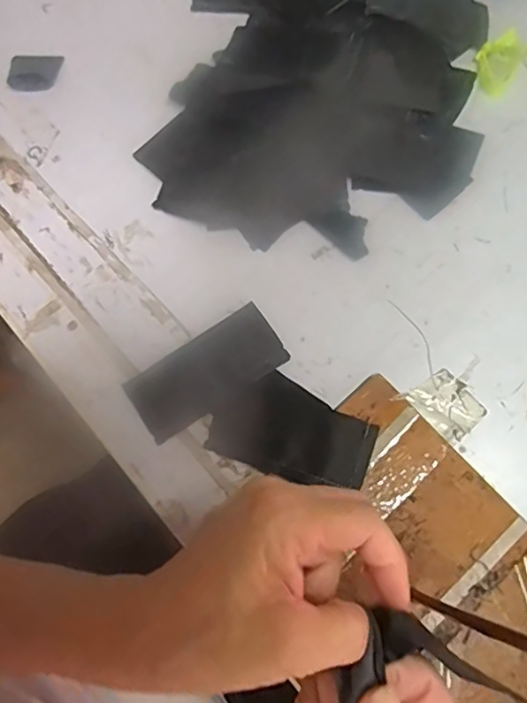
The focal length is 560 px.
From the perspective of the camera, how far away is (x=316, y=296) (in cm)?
44.0

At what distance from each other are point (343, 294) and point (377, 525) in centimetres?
25.0

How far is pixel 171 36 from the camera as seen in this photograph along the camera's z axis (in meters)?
0.51

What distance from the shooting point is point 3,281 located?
0.46 metres

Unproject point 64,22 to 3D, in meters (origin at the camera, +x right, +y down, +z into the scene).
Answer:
(-0.188, -0.310, 0.528)

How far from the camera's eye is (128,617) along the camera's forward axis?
0.714ft

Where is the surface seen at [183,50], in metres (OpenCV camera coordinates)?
(-0.072, -0.270, 0.501)

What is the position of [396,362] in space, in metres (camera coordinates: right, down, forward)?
(0.100, 0.008, 0.419)

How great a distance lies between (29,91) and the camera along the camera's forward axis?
0.51m

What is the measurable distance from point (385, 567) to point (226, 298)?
26.0 centimetres

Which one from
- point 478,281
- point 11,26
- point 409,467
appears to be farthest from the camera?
point 11,26

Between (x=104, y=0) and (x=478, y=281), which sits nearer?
(x=478, y=281)

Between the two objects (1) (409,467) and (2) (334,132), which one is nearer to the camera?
(1) (409,467)

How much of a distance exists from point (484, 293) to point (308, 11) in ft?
0.97

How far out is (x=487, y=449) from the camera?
399 mm

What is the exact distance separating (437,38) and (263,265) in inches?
10.17

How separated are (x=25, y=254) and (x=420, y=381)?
0.33 m

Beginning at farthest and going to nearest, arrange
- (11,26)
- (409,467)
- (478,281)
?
(11,26) → (478,281) → (409,467)

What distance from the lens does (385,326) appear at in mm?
428

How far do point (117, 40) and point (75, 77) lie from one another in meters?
0.05

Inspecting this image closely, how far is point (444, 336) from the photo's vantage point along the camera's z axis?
42.5 centimetres

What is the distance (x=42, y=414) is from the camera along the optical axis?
1.25 meters

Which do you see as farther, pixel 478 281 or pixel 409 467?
pixel 478 281
